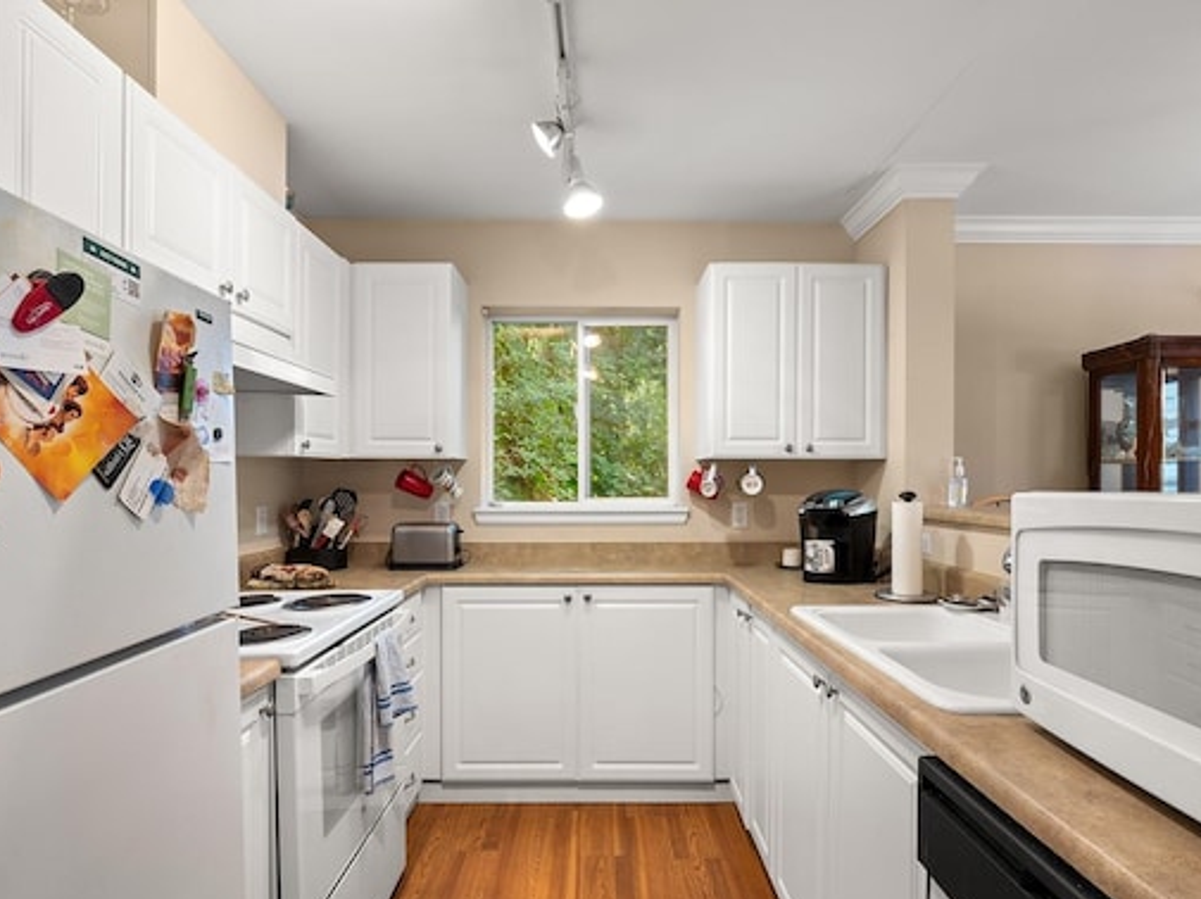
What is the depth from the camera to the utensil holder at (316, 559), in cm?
290.6
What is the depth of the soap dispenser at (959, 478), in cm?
252.9
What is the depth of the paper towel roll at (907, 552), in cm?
225.0
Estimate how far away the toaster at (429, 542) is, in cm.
293.8
